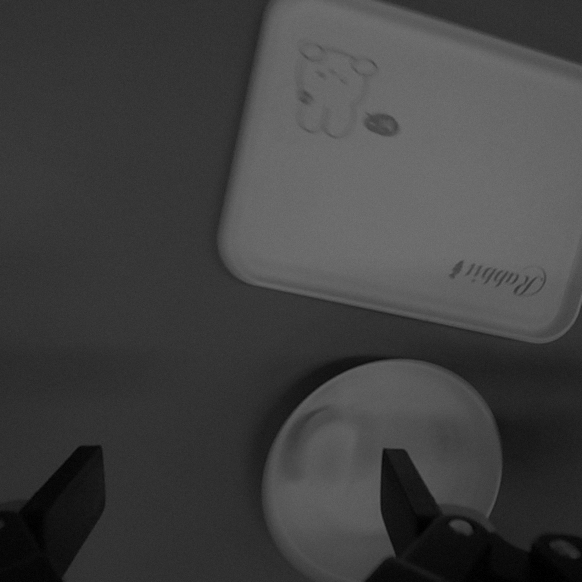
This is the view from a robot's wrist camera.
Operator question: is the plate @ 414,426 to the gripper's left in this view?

No.

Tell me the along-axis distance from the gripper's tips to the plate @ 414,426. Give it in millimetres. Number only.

229

